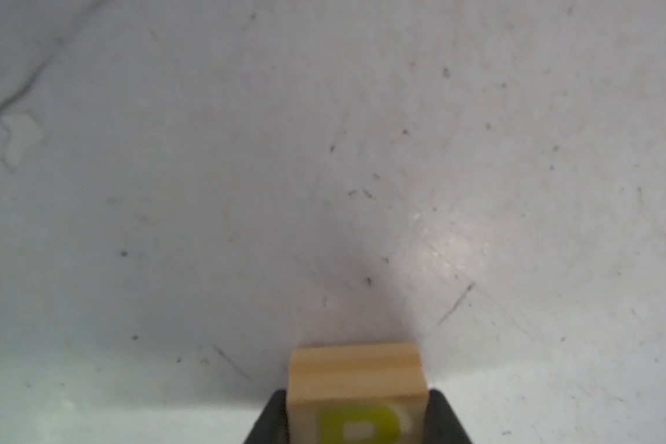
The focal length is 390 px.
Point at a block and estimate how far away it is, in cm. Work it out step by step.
Location: (357, 395)
Edges: (288, 421), (424, 411)
Size in the image = sqrt((424 - 288)**2 + (421 - 411)**2) = 136 px
Physical size ~ 2.9 cm
Depth = focal length * physical size / size in the image = 390 * 2.9 / 136 = 8.3 cm
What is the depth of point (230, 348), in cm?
9.2
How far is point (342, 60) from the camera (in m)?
0.07
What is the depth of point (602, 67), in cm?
7.9
